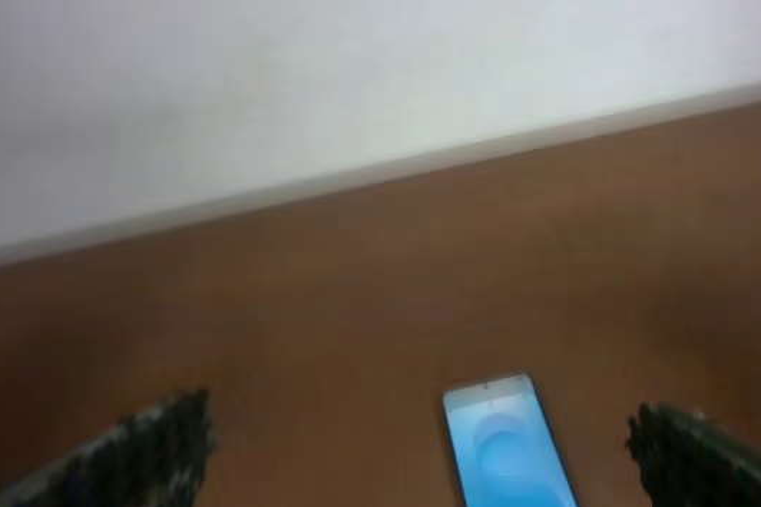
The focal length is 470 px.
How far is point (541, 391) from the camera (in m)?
0.38
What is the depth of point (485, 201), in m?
0.54
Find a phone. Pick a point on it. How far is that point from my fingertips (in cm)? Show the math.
Where the fingertips would meet: pixel (426, 423), depth ≈ 9.5 cm
Phone: pixel (508, 460), depth ≈ 34.2 cm
Forward = object depth - fingertip depth = 34.2 - 9.5 = 24.7 cm
Right of the fingertips ≈ 5.8 cm
Down from the fingertips ≈ 11.5 cm
Total distance = √(forward² + right² + down²) = √(24.7² + 5.8² + 11.5²) = 27.9 cm
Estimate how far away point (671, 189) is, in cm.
51.9
